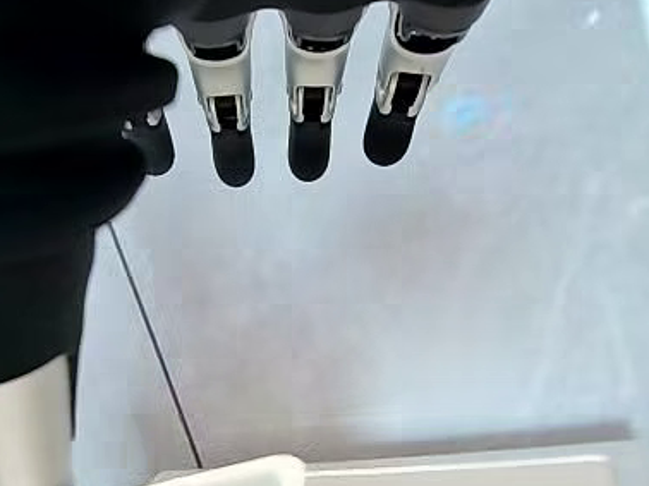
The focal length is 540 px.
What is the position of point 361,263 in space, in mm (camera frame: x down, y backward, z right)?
(20, -530, 35)

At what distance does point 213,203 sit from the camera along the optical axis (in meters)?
0.597

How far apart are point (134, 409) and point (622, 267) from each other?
0.554 metres

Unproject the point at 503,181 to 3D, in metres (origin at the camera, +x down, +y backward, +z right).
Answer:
(-0.050, -0.480, 0.148)

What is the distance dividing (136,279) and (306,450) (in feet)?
0.958

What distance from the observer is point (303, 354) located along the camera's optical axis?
560mm

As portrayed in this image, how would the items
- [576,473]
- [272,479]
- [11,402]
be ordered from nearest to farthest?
[11,402], [272,479], [576,473]

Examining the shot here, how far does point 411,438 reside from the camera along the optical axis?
0.516m

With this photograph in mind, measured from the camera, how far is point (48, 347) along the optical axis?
0.192 ft

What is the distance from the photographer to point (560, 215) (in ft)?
1.524

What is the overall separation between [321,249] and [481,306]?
0.159 metres

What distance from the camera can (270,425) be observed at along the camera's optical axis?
0.580m

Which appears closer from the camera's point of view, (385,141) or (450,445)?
(385,141)

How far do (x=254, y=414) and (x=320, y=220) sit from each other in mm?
231

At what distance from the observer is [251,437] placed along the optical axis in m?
0.590

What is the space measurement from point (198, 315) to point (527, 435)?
1.180 ft

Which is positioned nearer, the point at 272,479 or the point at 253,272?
the point at 272,479

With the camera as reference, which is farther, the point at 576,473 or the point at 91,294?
the point at 91,294

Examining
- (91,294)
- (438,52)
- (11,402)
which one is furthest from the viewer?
(91,294)

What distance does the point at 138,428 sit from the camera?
0.659 meters

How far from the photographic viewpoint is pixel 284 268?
1.857 feet

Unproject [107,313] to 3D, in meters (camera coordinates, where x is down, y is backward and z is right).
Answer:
(0.090, -0.670, -0.281)

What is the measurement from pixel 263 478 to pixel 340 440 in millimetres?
262
